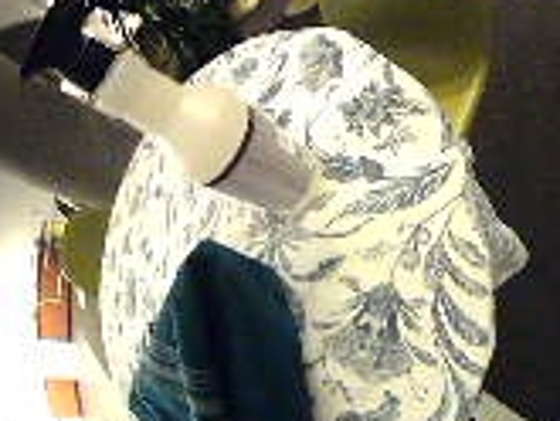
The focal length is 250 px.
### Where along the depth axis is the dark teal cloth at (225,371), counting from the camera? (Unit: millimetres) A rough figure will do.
Approx. 192 mm.

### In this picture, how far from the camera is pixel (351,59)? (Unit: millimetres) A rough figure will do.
Approx. 298 mm.

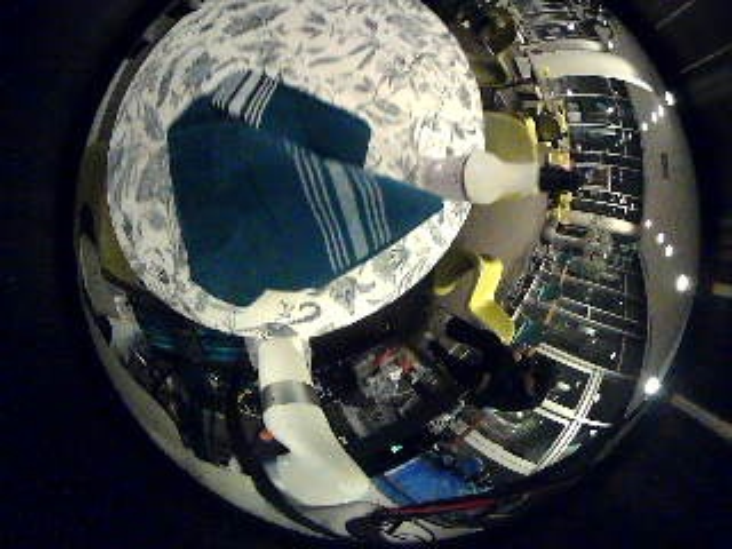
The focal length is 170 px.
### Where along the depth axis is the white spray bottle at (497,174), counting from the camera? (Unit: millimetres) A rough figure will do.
Approx. 214 mm.

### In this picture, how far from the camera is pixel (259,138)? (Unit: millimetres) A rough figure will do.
Approx. 121 mm.

